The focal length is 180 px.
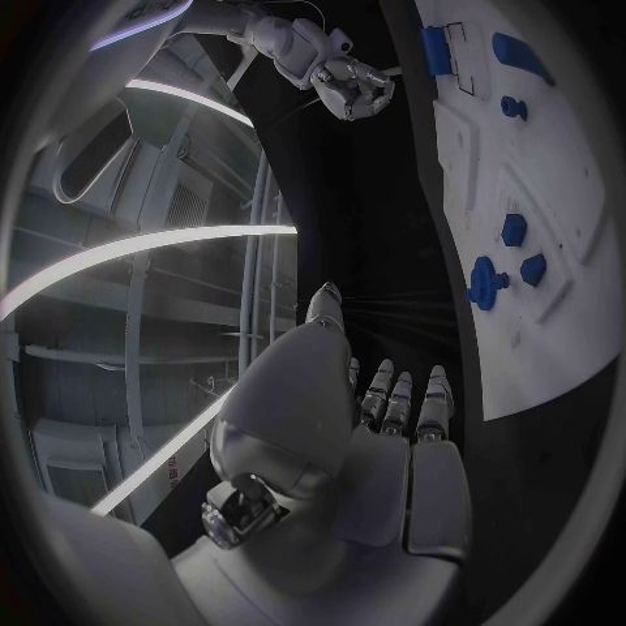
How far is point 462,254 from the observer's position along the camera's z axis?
9.54 inches

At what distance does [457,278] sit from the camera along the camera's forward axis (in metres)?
0.296

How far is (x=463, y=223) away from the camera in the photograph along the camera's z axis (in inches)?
8.53

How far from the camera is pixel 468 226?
197 millimetres

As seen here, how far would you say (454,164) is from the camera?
0.584 ft
